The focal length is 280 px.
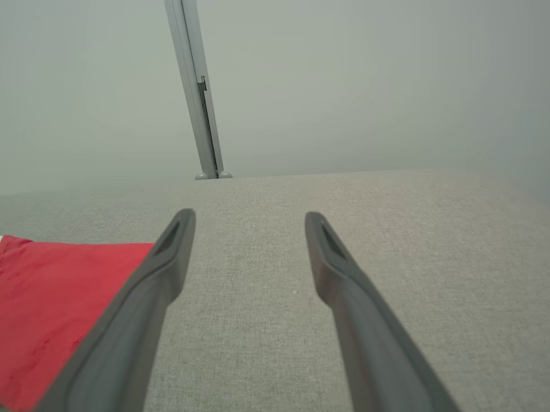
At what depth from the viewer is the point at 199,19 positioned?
59.0 centimetres

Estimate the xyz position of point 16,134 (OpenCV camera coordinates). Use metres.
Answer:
(-0.747, -0.209, 0.739)

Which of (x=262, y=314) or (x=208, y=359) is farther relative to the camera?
(x=262, y=314)

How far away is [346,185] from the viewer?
449mm

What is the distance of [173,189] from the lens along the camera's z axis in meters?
0.47

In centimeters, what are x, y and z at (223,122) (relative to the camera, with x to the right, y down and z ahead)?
(-13.3, -21.6, 71.5)

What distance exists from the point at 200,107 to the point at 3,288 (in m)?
0.57

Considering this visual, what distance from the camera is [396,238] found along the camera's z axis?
329mm

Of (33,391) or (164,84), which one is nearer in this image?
(33,391)

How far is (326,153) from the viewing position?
749 mm

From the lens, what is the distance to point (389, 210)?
37.6 cm

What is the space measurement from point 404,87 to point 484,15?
191 millimetres

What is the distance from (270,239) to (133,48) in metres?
0.59

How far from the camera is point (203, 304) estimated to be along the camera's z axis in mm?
262

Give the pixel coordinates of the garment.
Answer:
(31, 302)

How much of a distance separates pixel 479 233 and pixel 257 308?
0.27m

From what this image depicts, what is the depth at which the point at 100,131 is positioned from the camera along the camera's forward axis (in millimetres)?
731

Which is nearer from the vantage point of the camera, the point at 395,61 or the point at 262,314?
the point at 262,314
